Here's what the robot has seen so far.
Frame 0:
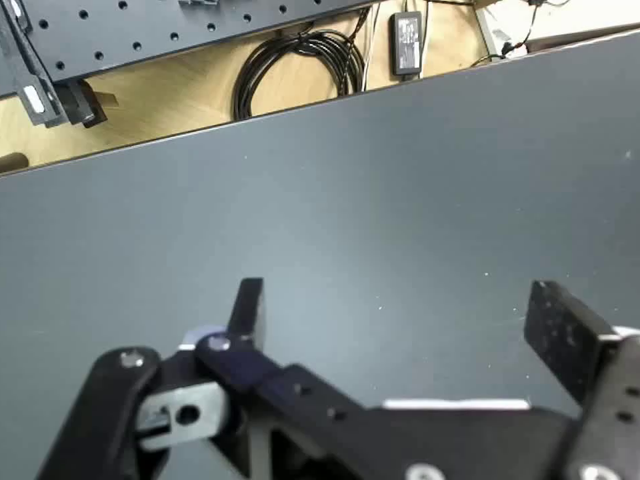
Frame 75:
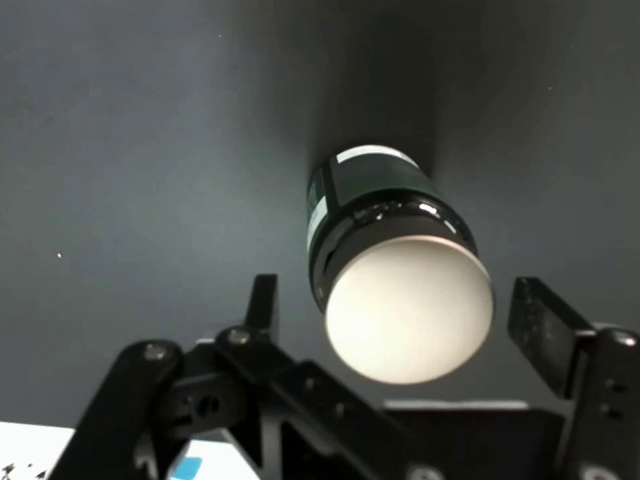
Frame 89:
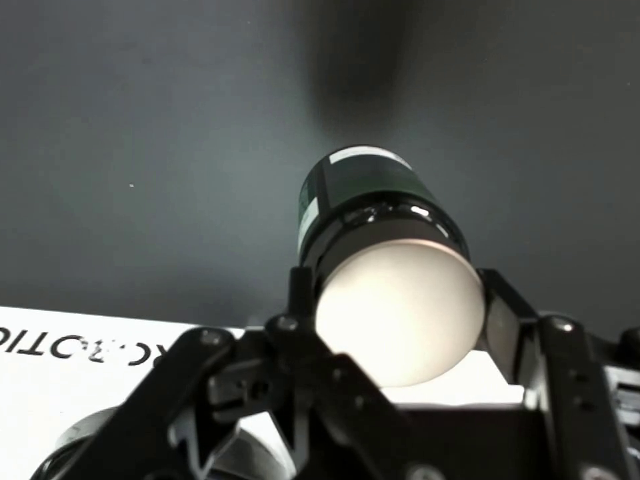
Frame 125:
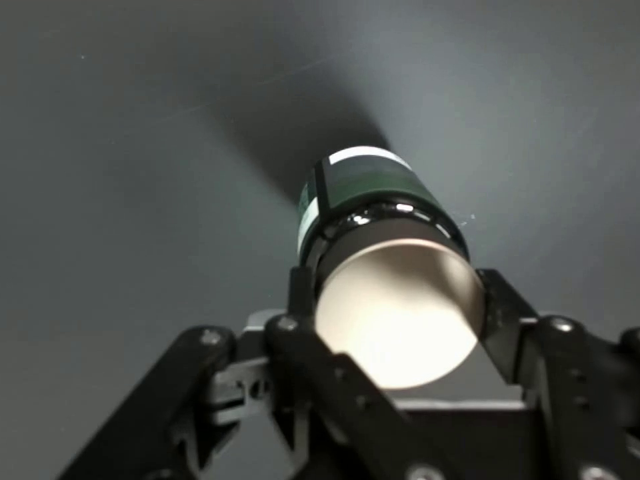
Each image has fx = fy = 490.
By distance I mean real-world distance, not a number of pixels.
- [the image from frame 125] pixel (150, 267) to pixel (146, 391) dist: 21.4 cm
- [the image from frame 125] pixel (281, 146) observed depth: 27.1 cm
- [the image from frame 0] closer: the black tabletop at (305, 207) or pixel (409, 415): pixel (409, 415)
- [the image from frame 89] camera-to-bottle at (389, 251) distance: 15.2 cm
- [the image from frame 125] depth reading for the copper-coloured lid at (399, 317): 15.7 cm
